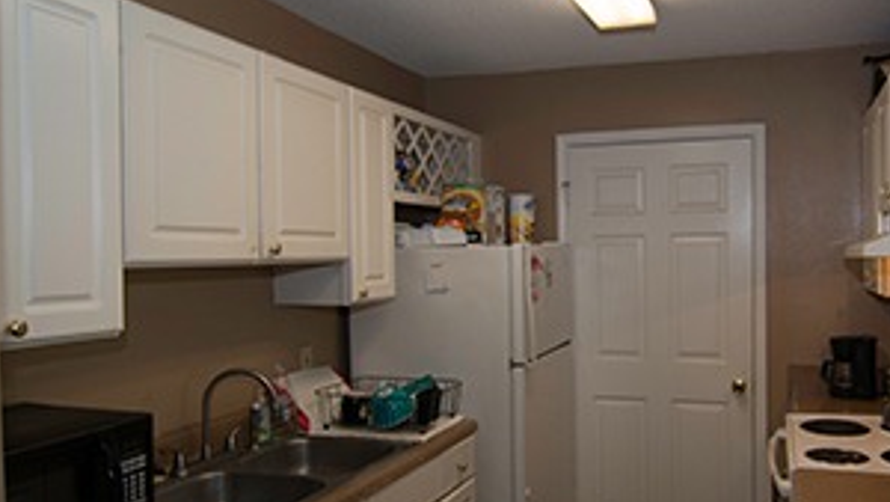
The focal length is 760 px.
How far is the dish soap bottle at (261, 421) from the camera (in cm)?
249.2
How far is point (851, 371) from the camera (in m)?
3.152
